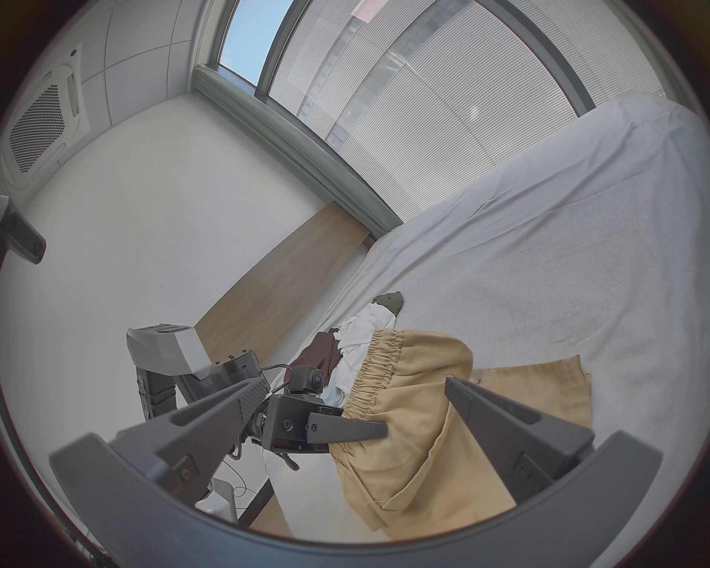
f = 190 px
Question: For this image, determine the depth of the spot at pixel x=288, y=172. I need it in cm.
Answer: 137.2 cm

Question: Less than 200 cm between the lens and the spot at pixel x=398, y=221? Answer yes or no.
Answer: Yes

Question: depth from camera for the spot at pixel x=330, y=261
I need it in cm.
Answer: 125.4 cm

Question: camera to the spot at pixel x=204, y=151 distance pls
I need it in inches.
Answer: 40.2 in

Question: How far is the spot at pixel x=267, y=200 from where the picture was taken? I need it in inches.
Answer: 48.0 in

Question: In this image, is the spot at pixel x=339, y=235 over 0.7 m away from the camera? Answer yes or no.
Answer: Yes

